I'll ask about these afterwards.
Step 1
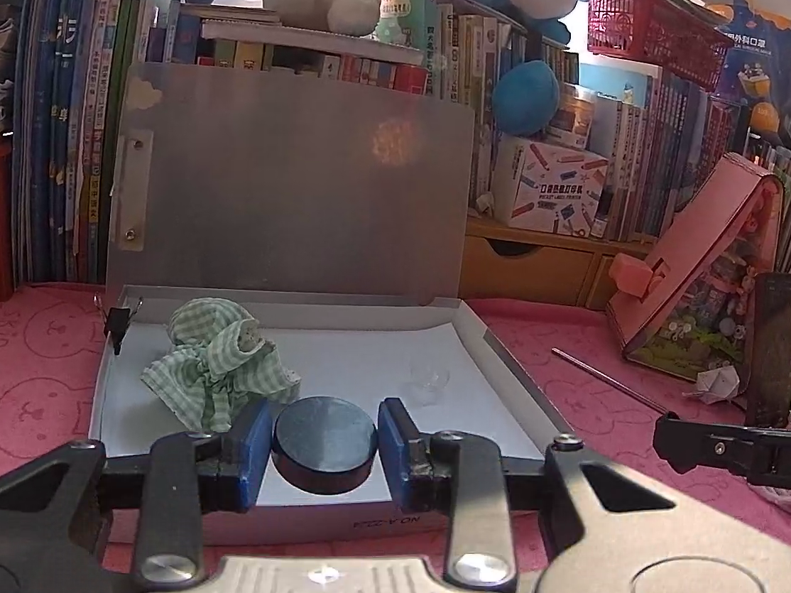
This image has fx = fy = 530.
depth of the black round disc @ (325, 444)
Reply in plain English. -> Looks like 0.129 m.
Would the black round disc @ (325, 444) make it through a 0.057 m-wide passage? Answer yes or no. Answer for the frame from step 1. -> Yes
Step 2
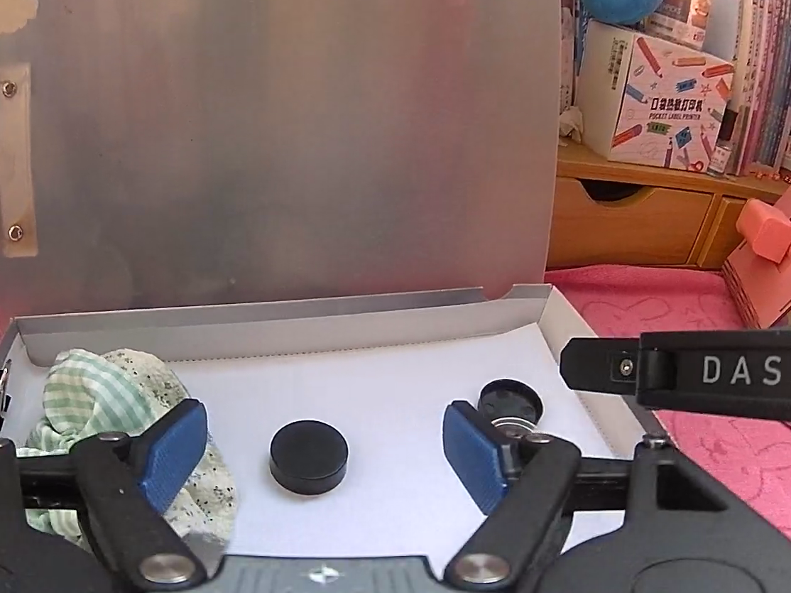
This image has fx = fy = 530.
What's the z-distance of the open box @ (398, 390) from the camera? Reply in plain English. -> 0.260 m, roughly.
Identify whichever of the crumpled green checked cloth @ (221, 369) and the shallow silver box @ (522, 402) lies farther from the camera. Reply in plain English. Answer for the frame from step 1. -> The shallow silver box lies farther out.
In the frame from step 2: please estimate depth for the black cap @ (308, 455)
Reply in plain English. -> Its depth is about 0.215 m.
